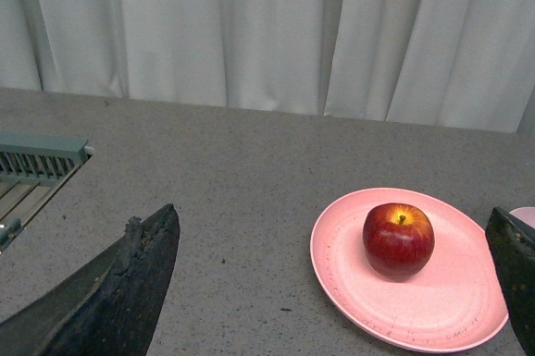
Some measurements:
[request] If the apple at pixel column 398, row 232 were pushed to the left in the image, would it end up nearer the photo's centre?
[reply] yes
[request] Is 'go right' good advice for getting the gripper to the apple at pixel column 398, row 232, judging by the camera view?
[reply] yes
